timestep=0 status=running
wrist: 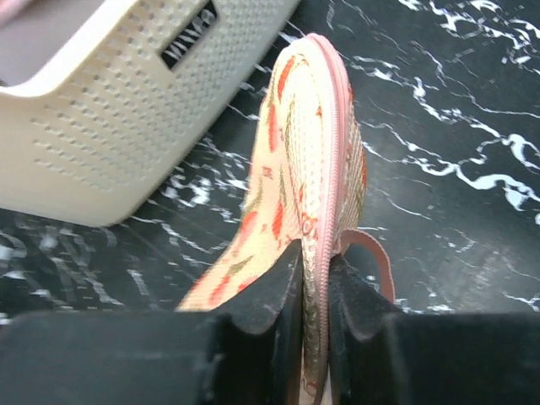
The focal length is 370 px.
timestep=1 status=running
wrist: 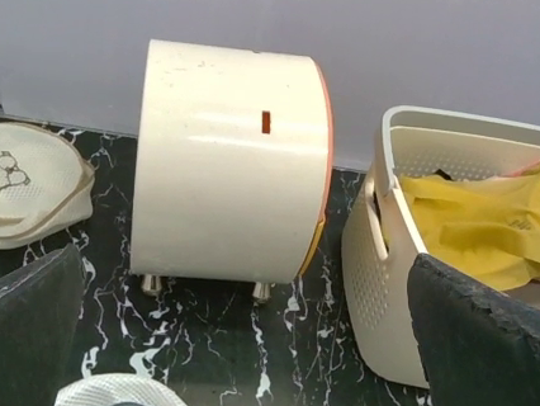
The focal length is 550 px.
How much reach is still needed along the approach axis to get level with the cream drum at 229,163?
9.2 inches
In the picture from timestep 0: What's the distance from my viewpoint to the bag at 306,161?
4.7 inches
